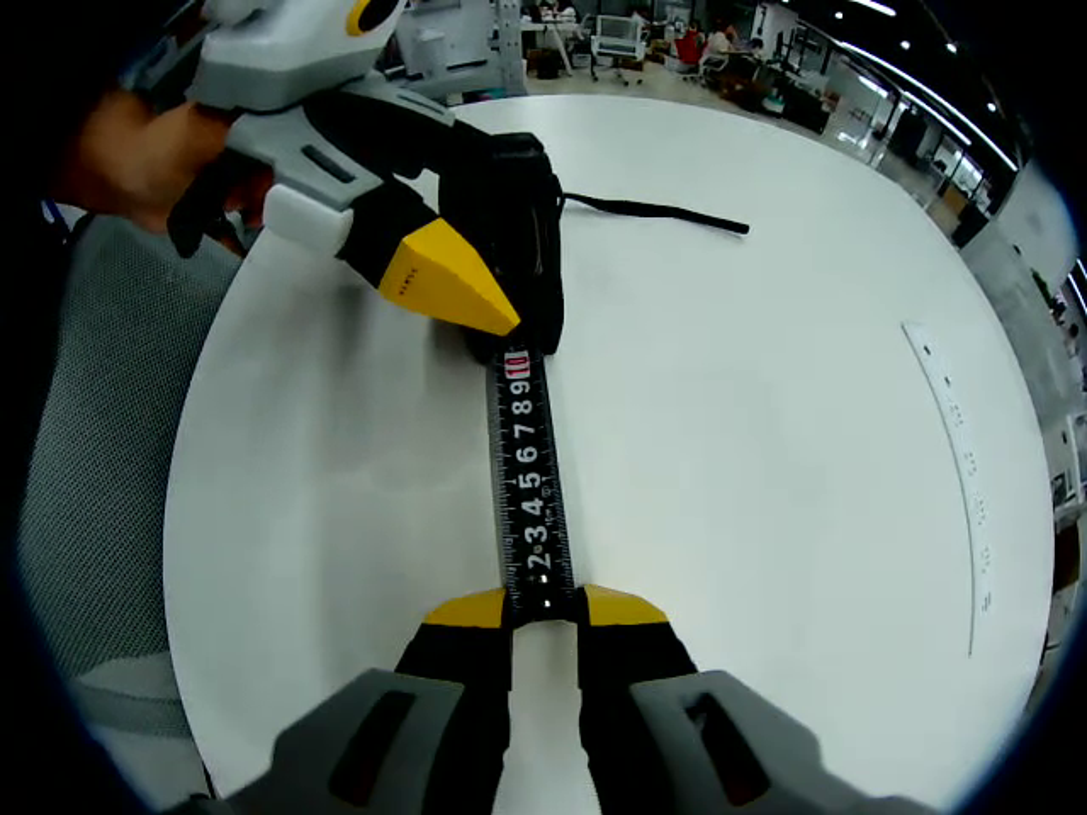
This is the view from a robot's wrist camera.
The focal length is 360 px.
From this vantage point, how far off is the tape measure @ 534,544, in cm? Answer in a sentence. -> Measured from the camera, the tape measure @ 534,544 is 11.7 centimeters away.
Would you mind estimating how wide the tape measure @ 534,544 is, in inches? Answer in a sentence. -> To fit around the tape measure @ 534,544, the fingers should spread 0.9 inches.
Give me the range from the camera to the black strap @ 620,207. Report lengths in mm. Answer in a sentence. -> The black strap @ 620,207 lies at roughly 210 millimeters from the camera.
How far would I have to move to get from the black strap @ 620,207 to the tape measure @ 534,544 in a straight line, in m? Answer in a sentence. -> distance from the black strap @ 620,207 to the tape measure @ 534,544 is roughly 0.215 meters
